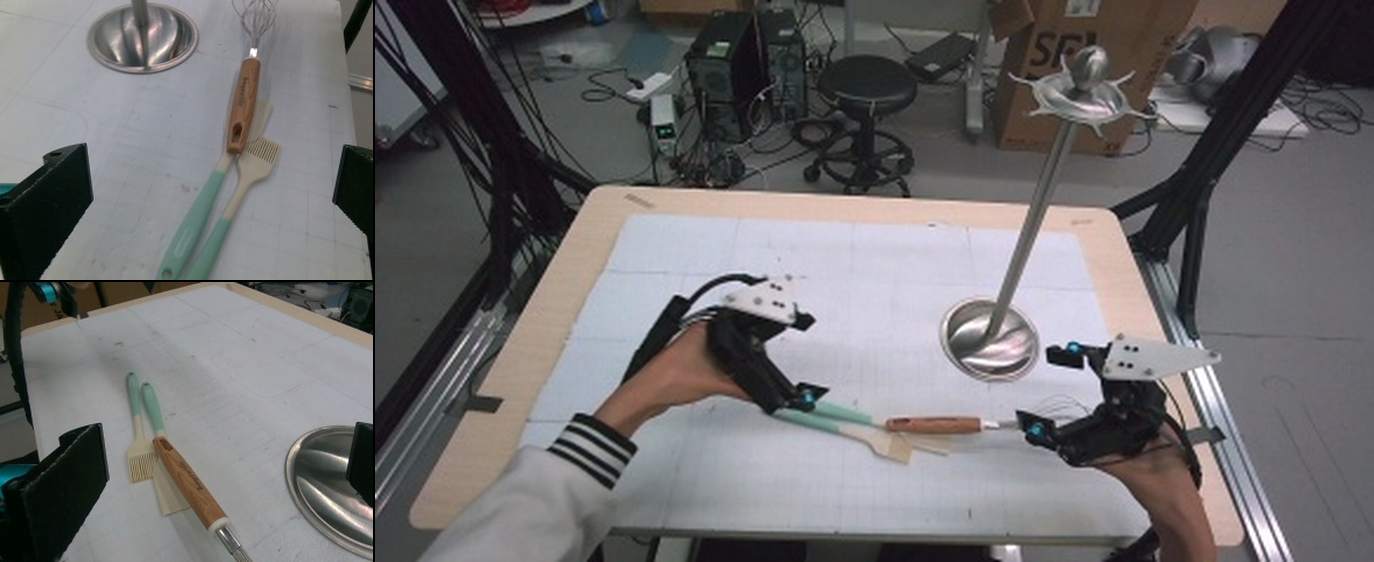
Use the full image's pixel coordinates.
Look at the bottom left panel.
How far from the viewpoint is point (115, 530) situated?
0.23 metres

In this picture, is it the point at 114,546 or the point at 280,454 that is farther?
the point at 280,454

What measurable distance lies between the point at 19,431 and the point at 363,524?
4.767ft

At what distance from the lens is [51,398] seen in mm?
388

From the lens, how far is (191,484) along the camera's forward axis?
0.741 feet

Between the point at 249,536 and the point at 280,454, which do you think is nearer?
the point at 249,536

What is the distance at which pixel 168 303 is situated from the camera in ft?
2.05

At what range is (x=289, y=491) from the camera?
0.785 ft

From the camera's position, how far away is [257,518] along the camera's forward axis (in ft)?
0.74

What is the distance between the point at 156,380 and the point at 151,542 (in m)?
0.24

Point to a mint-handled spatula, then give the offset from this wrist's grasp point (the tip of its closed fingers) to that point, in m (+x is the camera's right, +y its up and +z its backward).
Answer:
[153,413], offset (-0.057, 0.018, -0.221)

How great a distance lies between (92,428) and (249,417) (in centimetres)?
25.6

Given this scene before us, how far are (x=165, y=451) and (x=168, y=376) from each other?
6.83 inches

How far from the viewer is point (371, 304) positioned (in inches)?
51.69

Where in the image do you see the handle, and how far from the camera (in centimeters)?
[188,483], 22.8 centimeters

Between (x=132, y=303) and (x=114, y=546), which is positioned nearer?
(x=114, y=546)

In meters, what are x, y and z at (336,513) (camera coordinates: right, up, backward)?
(0.131, -0.080, -0.215)

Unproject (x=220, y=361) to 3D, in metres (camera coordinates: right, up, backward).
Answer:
(0.057, 0.099, -0.414)

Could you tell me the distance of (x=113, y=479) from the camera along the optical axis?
271 millimetres

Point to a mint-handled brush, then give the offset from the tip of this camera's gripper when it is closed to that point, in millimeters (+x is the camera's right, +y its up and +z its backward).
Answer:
(138, 430), offset (-73, -4, -201)
